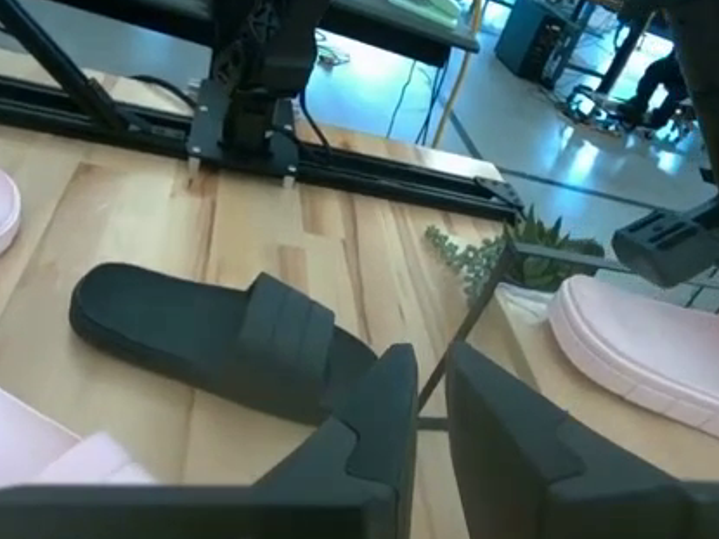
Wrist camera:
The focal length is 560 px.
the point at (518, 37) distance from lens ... 4448 mm
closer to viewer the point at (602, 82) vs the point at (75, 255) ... the point at (75, 255)
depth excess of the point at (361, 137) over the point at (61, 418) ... 463 mm
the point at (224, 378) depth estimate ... 401 mm
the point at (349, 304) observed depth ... 539 mm
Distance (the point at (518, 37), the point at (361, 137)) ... 4200 mm
